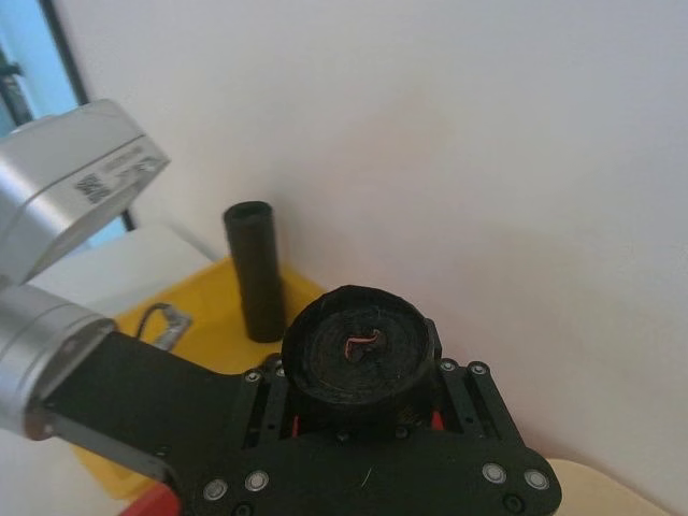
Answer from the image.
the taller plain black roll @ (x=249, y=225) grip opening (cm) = 4
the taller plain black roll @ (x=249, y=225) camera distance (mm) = 377
